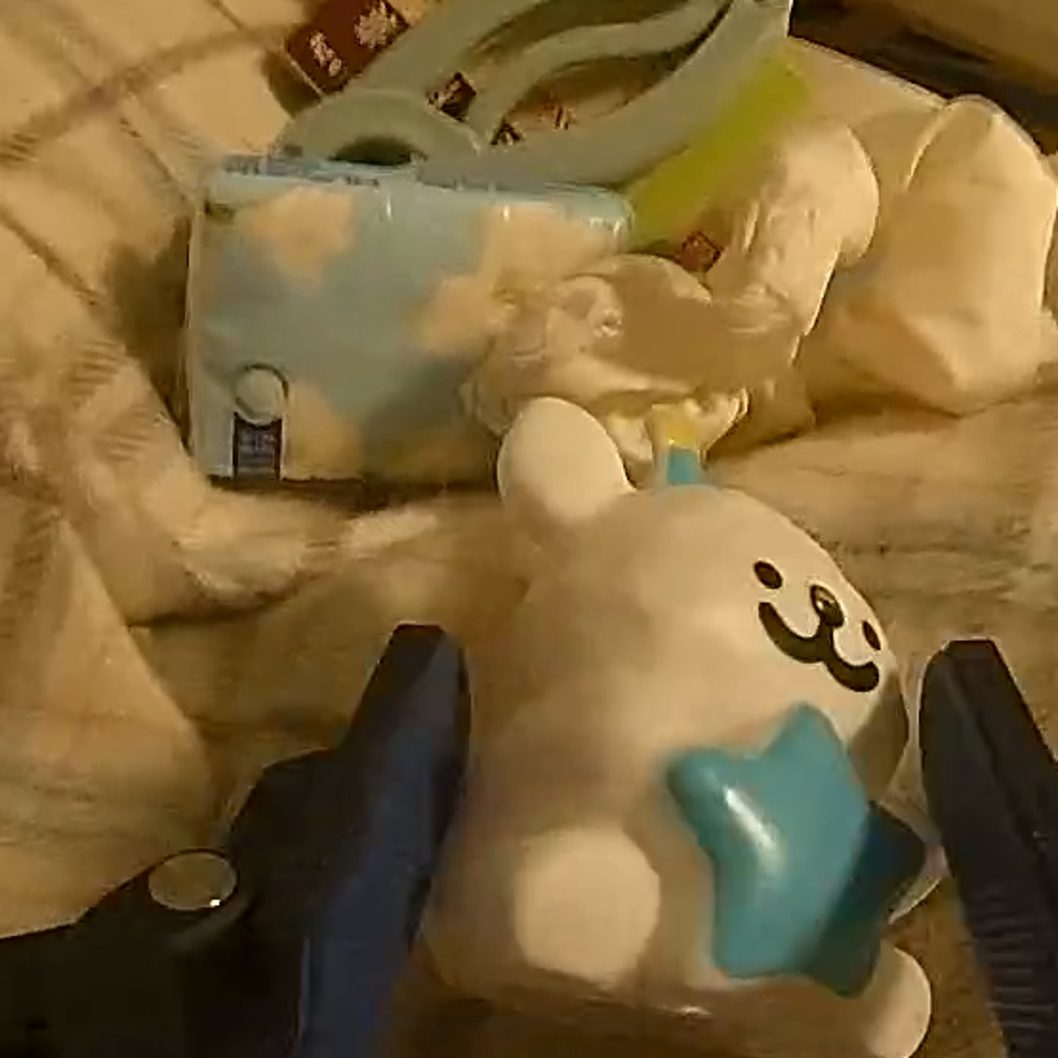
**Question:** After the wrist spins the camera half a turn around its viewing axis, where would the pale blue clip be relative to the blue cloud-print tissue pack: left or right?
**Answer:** left

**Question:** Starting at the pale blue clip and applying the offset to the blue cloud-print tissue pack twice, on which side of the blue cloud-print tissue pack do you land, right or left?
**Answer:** left

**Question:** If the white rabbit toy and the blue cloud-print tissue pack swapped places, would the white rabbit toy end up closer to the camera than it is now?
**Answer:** no

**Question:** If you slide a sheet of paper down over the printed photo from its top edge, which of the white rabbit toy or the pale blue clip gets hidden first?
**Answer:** the pale blue clip

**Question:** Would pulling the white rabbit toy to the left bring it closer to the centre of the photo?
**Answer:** yes

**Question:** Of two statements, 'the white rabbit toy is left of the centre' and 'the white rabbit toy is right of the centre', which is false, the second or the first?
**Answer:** the first

